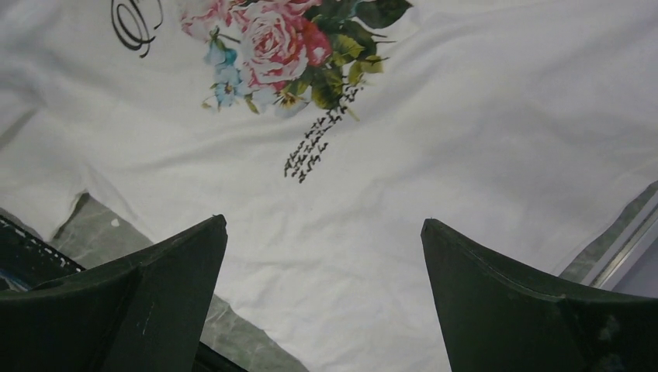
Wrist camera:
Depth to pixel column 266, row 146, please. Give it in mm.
319 mm
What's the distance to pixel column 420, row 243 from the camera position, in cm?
31.3 cm
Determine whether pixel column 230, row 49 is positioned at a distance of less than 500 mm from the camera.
yep
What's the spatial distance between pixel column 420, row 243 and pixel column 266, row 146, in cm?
17.1 cm
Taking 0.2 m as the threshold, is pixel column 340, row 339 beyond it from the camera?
yep
